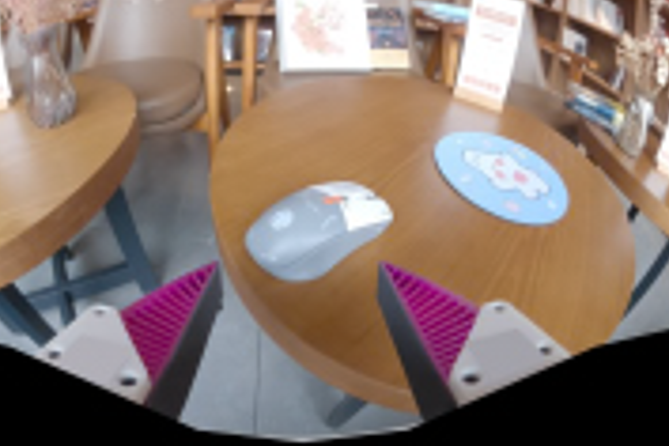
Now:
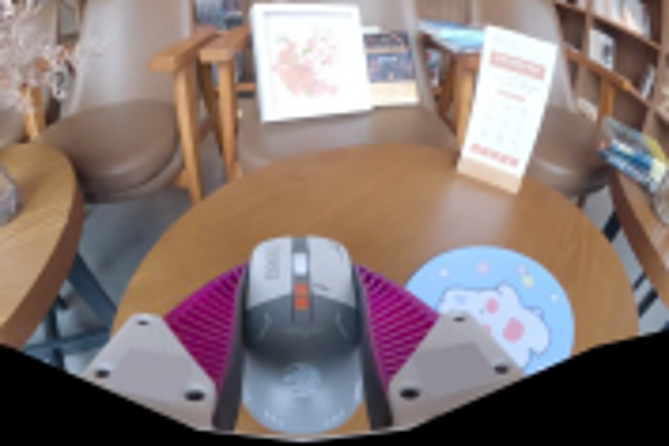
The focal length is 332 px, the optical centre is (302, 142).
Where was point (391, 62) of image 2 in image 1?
[387, 33]
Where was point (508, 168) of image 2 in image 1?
[492, 94]
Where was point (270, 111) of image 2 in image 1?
[288, 62]
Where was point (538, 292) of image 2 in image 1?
[530, 161]
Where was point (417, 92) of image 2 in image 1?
[409, 59]
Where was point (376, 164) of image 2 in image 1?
[392, 87]
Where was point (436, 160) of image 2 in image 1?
[436, 89]
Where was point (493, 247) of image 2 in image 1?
[489, 135]
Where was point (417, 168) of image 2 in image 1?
[424, 91]
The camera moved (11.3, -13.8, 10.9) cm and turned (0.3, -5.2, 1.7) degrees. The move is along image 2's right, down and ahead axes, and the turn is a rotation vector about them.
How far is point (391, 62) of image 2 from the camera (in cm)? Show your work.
Match in image 1: (387, 33)
Lens distortion: too large to triangulate
Depth ≈ 88.9 cm
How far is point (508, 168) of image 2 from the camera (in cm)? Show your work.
Match in image 1: (492, 94)
Lens distortion: too large to triangulate
Depth ≈ 41.0 cm
